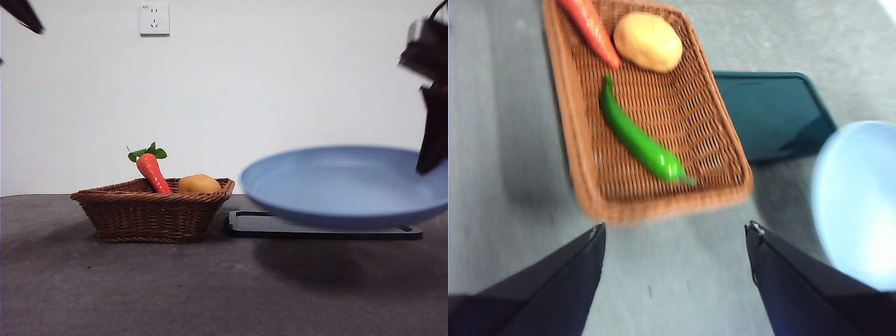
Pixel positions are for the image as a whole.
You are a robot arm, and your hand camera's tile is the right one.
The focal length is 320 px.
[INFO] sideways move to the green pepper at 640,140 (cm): left 4.1
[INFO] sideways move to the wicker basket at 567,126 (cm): left 10.7
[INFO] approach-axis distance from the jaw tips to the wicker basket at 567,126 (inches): 7.5
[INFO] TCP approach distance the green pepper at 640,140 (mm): 232
